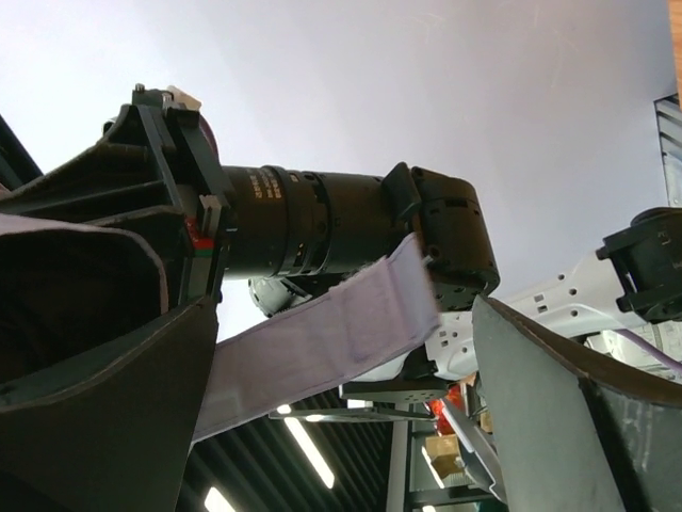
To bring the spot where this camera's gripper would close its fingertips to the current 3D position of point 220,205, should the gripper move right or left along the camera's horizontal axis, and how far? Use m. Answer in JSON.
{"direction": "left", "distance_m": 0.040}

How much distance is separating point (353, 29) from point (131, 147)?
50.2cm

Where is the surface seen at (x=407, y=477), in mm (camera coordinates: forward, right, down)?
(3274, 480, 1588)

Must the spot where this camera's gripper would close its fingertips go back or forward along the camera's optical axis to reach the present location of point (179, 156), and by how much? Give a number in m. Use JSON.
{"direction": "forward", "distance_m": 0.054}

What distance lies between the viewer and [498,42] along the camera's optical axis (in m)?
0.59

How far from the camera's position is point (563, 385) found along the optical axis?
0.09m

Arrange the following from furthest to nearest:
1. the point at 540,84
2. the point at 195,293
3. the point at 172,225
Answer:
1. the point at 540,84
2. the point at 195,293
3. the point at 172,225

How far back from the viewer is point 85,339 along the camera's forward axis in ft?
0.51

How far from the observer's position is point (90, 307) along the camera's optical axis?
0.16 metres

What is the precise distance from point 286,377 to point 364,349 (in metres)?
0.03

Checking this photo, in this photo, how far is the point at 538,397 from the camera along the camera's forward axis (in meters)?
0.10

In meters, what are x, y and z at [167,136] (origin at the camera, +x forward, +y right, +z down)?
(0.201, -0.076, -0.053)

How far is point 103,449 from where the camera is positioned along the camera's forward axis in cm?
8.1

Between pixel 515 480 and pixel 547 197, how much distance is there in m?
0.64

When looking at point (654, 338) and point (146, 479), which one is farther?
point (654, 338)

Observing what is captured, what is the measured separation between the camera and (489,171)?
671mm

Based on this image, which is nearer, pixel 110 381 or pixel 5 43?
pixel 110 381

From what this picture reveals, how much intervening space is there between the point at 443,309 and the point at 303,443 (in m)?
2.69

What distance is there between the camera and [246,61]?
0.65 meters

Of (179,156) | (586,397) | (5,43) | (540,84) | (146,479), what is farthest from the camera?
(5,43)

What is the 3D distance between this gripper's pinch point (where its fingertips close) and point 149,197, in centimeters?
8.2

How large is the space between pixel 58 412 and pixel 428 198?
230mm

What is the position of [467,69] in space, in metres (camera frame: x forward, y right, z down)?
(0.610, 0.170, -0.250)

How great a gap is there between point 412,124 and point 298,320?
0.58m

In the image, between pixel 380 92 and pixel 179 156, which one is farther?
pixel 380 92

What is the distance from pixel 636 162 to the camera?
2.070ft

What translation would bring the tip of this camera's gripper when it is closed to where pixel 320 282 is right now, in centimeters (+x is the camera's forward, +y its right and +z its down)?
(13.1, -0.8, -0.1)
